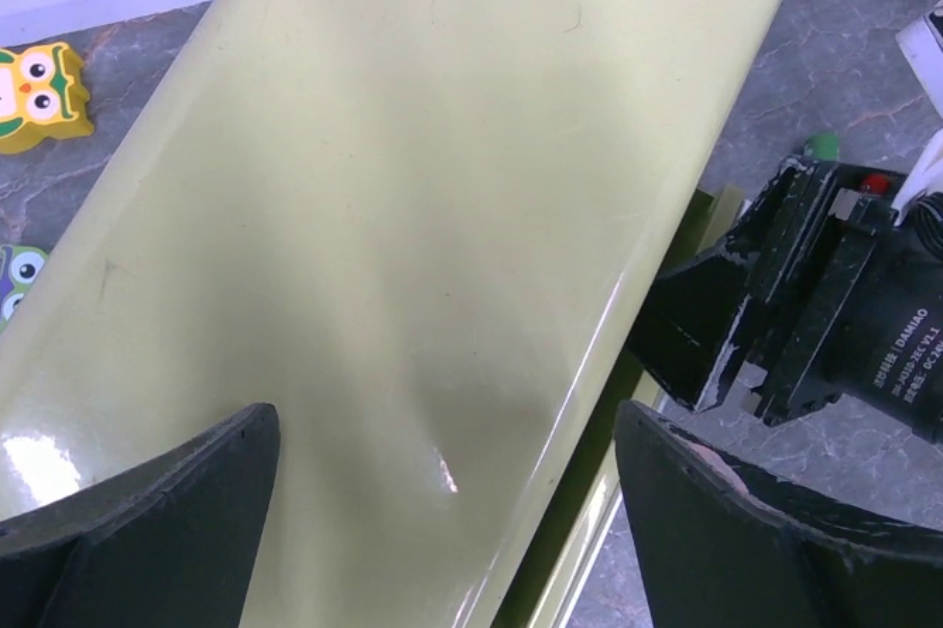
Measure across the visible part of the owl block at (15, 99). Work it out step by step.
Real size ≈ 5.3 cm
Edges: (10, 52), (22, 150)
Size in the image = √((22 − 10)² + (150 − 52)²) = 99 px
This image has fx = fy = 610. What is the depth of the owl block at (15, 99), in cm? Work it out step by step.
Distance from the camera = focal length × real size / size in the image = 610 × 5.3 / 99 = 32.7 cm
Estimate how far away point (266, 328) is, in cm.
15.3
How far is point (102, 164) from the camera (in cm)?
35.1
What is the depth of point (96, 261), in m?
0.146
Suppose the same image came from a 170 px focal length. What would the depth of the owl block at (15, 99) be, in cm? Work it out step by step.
Distance from the camera = focal length × real size / size in the image = 170 × 5.3 / 99 = 9.1 cm
